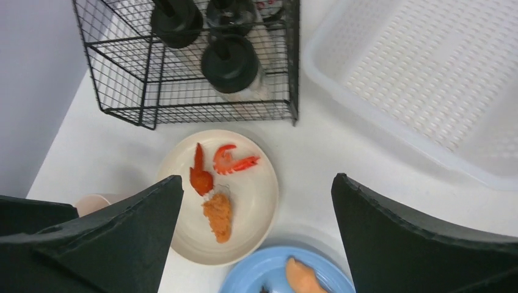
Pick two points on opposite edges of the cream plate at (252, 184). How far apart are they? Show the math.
Real span ≈ 19.9 cm
Opposite edges: (207, 130), (234, 262)
Span in pixels = √((234 − 207)² + (262 − 130)²) = 135 px
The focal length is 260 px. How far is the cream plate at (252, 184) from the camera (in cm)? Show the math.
Distance from the camera = focal length × real span / span in pixels = 260 × 19.9 / 135 = 38.3 cm
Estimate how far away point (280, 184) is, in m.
0.393
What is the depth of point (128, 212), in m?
0.091
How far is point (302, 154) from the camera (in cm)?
39.4
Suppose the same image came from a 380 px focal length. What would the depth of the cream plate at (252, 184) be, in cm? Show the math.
Distance from the camera = focal length × real span / span in pixels = 380 × 19.9 / 135 = 56.0 cm
